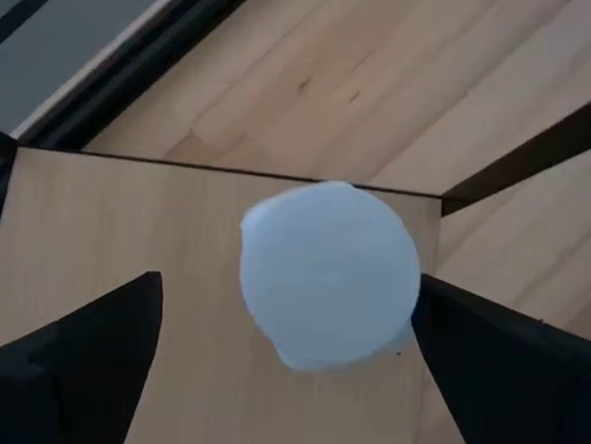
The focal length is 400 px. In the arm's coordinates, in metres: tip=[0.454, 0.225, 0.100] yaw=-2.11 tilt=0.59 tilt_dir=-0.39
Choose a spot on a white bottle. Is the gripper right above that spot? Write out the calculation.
White bottle: pixel (329, 260)
Spot straight below the gripper: (293, 295)
Offset right in the image ≈ 0.009 m
Offset up in the image ≈ 0.005 m
Image right, in the arm's axes = (cos(yaw), sin(yaw)) = (cos(-2.11), sin(-2.11)) = (-0.513, -0.858)
Image up, in the arm's axes = (-sin(yaw), cos(yaw)) = (0.858, -0.513)
Move = offset right · image right + offset up · image up = 0.009 · (-0.513, -0.858) + 0.005 · (0.858, -0.513) = (0.000, -0.010) m
New position = tip + move = (0.454, 0.225) + (0.000, -0.010) = (0.454, 0.215) m
Distance to move = √(0.000² + (-0.010)²) = 0.010 m
Lined up (within 0.02 m)? 0.010 < 0.02, so yes
